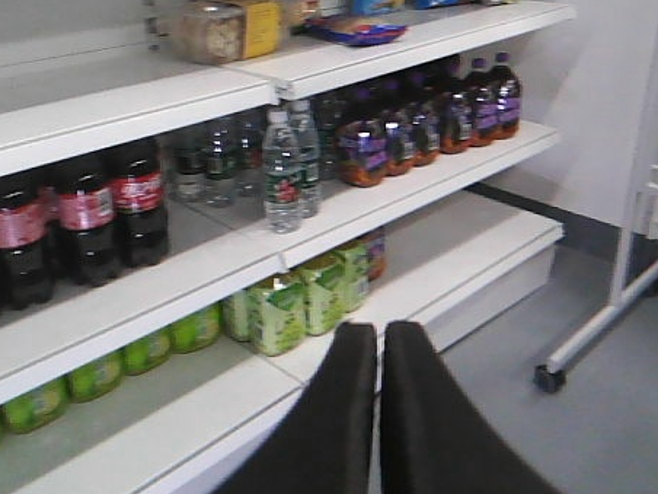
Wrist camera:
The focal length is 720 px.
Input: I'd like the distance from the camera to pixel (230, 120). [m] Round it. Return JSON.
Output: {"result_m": 1.34}
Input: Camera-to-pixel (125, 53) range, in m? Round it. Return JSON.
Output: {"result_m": 1.25}
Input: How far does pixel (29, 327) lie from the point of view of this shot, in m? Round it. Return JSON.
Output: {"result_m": 1.05}
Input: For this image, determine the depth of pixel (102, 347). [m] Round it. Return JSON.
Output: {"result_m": 1.03}
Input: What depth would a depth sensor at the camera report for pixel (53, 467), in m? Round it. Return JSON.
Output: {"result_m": 1.16}
